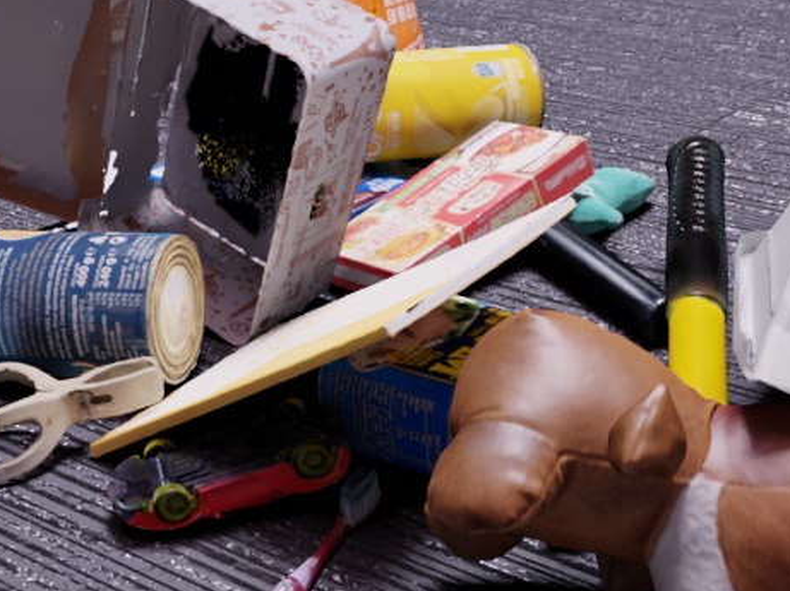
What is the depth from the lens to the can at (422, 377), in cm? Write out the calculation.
Opposite edges: (458, 297), (378, 462)
Physical size parallel to the image plane ≈ 8.4 cm
Size in pixels = √((458 − 378)² + (462 − 297)²) = 183 px
Focal length ≈ 1570 px
Distance = focal length × physical size / size in pixels = 1570 × 8.4 / 183 = 72.1 cm
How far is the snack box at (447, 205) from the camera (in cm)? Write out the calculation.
Opposite edges: (337, 260), (585, 139)
Physical size parallel to the image plane ≈ 15.6 cm
Size in pixels = √((585 − 337)² + (260 − 139)²) = 276 px
Distance = focal length × physical size / size in pixels = 1570 × 15.6 / 276 = 88.7 cm
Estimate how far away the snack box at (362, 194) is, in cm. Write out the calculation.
Opposite edges: (150, 175), (407, 180)
Physical size parallel to the image plane ≈ 16.0 cm
Size in pixels = √((407 − 150)² + (180 − 175)²) = 257 px
Distance = focal length × physical size / size in pixels = 1570 × 16.0 / 257 = 97.7 cm
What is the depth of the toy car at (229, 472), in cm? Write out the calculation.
Opposite edges: (112, 512), (347, 446)
Physical size parallel to the image plane ≈ 10.7 cm
Size in pixels = √((347 − 112)² + (512 − 446)²) = 244 px
Distance = focal length × physical size / size in pixels = 1570 × 10.7 / 244 = 68.8 cm
